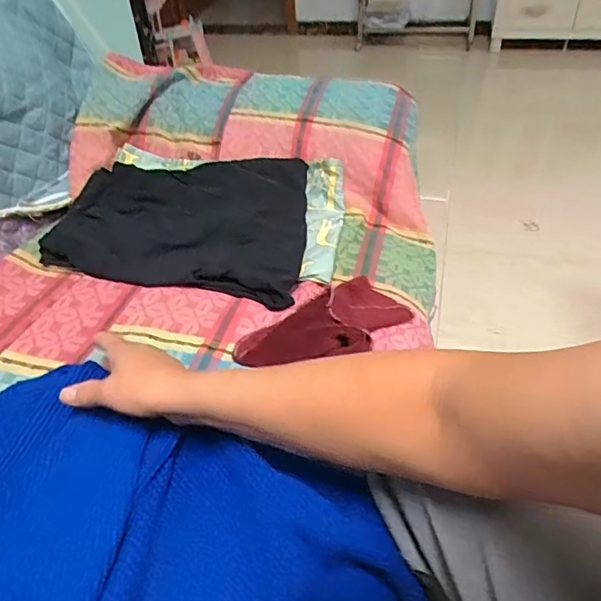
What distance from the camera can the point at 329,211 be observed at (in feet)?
2.714

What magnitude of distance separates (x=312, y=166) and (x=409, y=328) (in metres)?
0.348

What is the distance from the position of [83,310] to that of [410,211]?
53.3 centimetres

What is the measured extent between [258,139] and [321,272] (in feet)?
1.090

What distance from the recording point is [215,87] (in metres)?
0.983

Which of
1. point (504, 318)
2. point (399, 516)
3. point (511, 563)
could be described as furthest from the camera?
point (504, 318)

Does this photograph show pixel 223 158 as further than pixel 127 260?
Yes

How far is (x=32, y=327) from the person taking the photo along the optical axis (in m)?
0.644

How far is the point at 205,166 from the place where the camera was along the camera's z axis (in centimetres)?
86.8

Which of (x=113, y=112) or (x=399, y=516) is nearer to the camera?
(x=399, y=516)

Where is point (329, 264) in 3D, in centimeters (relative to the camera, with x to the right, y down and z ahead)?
(4.0, -4.9, 70.1)

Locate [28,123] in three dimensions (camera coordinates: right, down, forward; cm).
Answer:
(-42.6, -27.8, 81.3)

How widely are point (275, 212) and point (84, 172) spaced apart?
0.343 metres

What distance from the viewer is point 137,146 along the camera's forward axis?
3.006ft

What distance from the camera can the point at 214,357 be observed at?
590 mm

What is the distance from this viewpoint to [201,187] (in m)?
0.832

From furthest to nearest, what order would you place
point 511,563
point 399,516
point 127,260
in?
point 127,260, point 399,516, point 511,563

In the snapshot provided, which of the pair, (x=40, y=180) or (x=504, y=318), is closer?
(x=40, y=180)

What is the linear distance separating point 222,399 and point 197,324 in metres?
0.229

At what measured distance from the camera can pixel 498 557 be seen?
1.289ft

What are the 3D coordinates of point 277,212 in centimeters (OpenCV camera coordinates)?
(-3.3, -12.9, 76.0)

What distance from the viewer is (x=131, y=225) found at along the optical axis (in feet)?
2.525

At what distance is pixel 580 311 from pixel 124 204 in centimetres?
112.8
